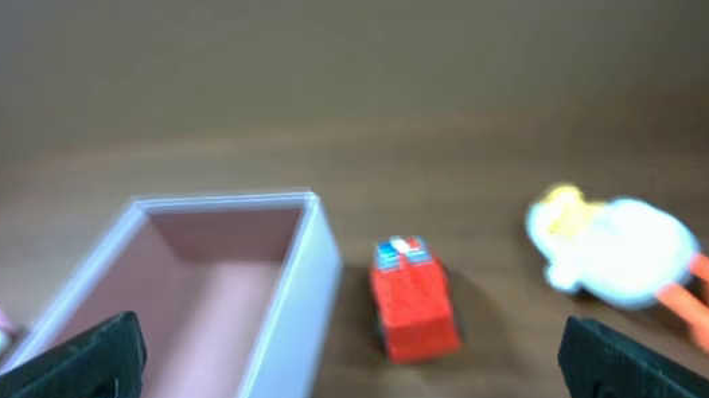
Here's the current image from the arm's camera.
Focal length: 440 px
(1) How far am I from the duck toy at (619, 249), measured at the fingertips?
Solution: Roughly 27.3 centimeters
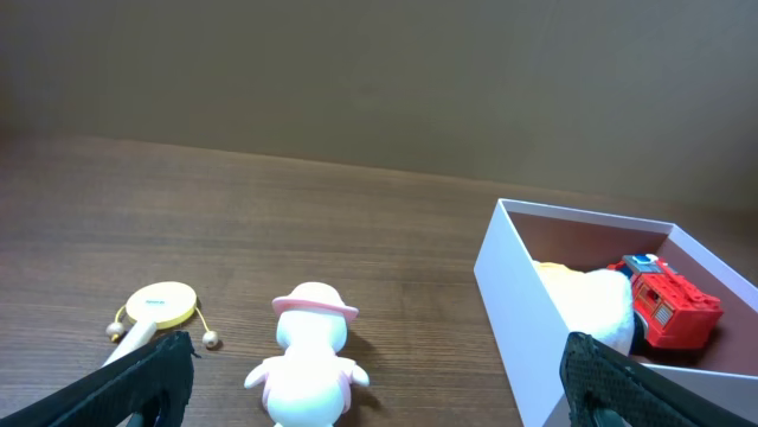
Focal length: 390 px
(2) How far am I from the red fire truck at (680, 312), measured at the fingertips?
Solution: Roughly 32.8 centimeters
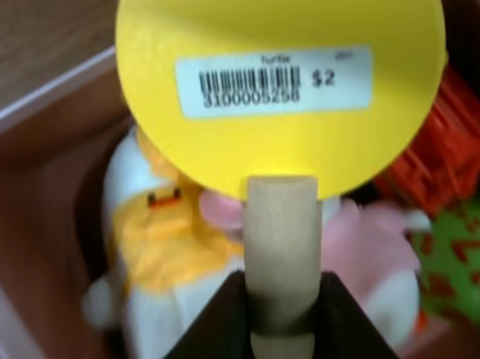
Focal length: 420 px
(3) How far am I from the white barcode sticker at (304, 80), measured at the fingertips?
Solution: Roughly 4.9 centimeters
